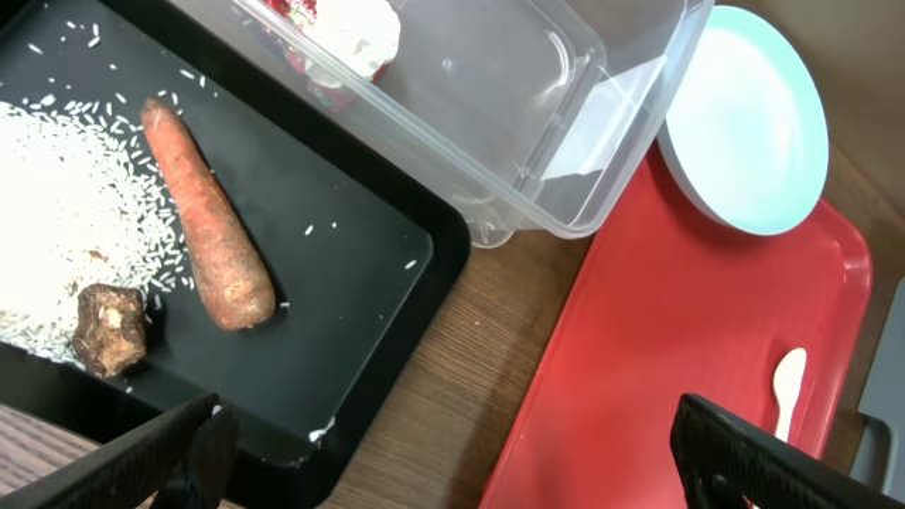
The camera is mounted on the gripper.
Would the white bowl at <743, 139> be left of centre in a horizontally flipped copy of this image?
yes
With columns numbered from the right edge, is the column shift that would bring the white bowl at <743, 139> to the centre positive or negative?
positive
